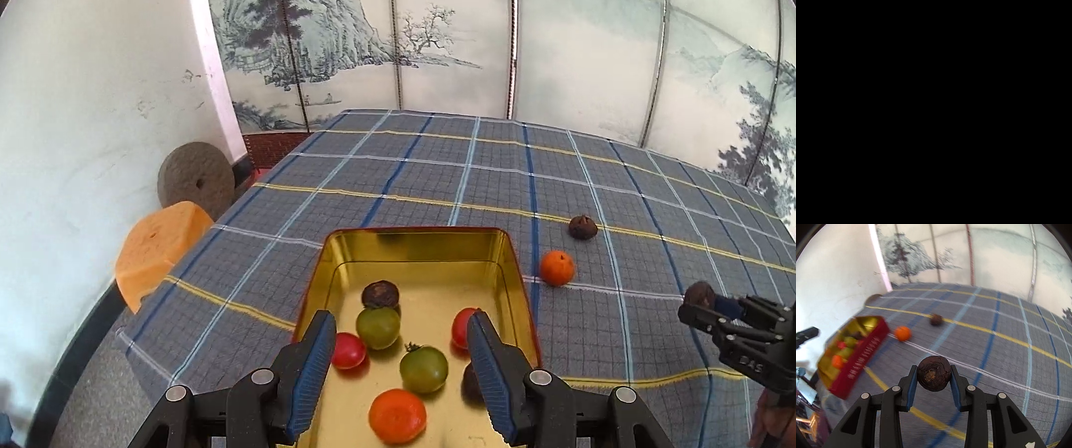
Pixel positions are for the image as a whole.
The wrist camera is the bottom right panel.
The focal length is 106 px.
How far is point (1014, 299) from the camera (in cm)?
33.8
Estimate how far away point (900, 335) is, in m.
0.233
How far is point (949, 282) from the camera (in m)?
0.977
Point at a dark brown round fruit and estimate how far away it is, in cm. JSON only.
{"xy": [933, 373], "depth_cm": 10.0}
